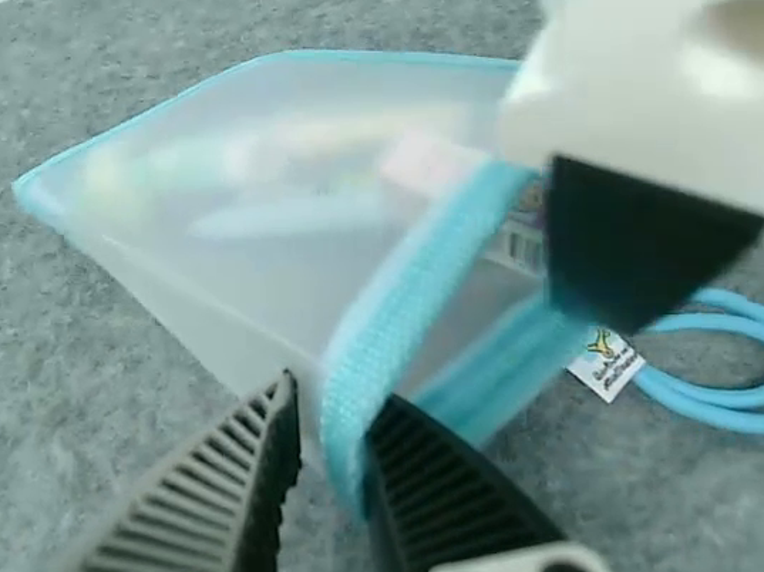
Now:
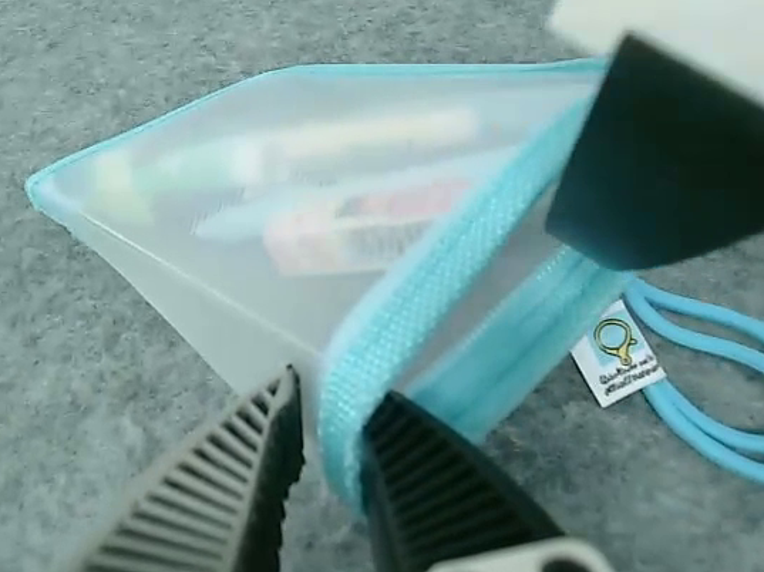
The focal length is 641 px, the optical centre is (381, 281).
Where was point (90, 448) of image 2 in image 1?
[25, 478]
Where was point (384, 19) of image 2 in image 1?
[280, 2]
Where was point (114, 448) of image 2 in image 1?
[49, 474]
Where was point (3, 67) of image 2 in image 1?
out of view
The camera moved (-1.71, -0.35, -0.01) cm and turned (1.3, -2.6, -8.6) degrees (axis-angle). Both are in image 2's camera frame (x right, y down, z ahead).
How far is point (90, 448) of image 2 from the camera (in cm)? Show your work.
In image 1: (25, 478)
Lens distortion: small
Corrected for the turn = (25, 478) rotated by (-1.3, 2.6, 8.6) degrees = (34, 436)
Disparity in x = 34 - 90 = -56 px
Pixels from centre = 34 - 381 = -347 px
Depth = (focal length × move right - pixels from centre × move ahead) / disparity = (641 × (-1.71) - (-347) × (-0.01)) / (-56) = (-1096.11 - 3.47) / (-56) = -1099.58 / (-56) = 19.6 cm
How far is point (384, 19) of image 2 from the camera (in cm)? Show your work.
In image 1: (280, 2)
Lens distortion: small
Corrected for the turn = (280, 2) rotated by (-1.3, 2.6, 8.6) degrees = (351, 11)
Disparity in x = 351 - 384 = -33 px
Pixels from centre = 351 - 381 = -30 px
Depth = (focal length × move right - pixels from centre × move ahead) / disparity = (641 × (-1.71) - (-30) × (-0.01)) / (-33) = (-1096.11 - 0.3) / (-33) = -1096.41 / (-33) = 33.2 cm
